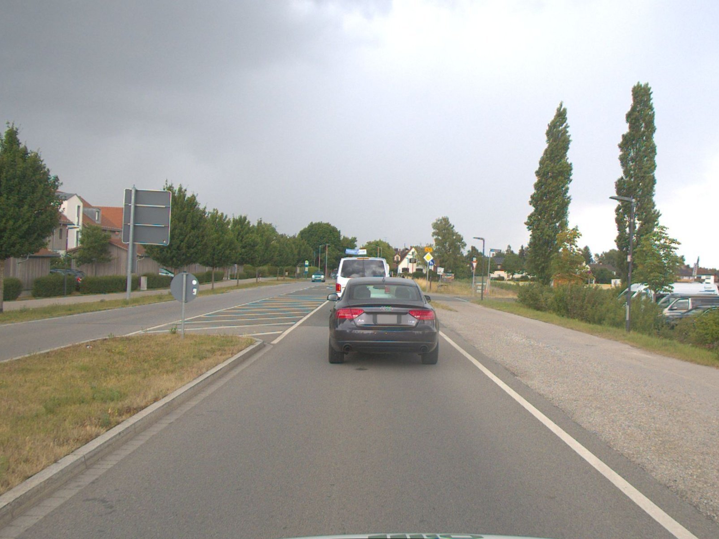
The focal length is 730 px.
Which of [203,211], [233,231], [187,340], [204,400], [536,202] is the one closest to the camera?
[204,400]

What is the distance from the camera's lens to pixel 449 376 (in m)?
10.6

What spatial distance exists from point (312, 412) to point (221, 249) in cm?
5672

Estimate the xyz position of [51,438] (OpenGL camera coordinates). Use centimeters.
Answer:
(-255, -134, -614)

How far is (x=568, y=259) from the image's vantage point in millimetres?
44134

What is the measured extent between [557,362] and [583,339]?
24.0 ft

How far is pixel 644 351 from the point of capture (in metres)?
17.0

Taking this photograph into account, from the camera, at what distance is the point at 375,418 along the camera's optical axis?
24.8 feet

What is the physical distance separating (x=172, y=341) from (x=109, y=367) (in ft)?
12.5

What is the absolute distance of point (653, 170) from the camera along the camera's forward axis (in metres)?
58.9

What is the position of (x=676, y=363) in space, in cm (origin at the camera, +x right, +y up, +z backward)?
(653, -184, -1469)

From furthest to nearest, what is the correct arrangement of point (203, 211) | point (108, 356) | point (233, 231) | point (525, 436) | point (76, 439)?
point (233, 231)
point (203, 211)
point (108, 356)
point (525, 436)
point (76, 439)

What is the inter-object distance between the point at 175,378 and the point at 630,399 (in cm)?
594

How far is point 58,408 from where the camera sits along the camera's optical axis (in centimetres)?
743

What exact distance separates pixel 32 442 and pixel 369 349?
569cm

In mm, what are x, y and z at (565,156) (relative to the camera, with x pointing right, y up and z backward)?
(16804, 8827, -58566)

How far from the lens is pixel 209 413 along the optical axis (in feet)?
25.4

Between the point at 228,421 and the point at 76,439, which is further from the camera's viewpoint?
the point at 228,421

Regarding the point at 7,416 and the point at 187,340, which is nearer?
the point at 7,416

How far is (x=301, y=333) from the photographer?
17656mm

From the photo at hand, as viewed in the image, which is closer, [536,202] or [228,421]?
[228,421]

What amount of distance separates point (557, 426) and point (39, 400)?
551 centimetres

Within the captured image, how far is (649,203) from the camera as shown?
2276 inches
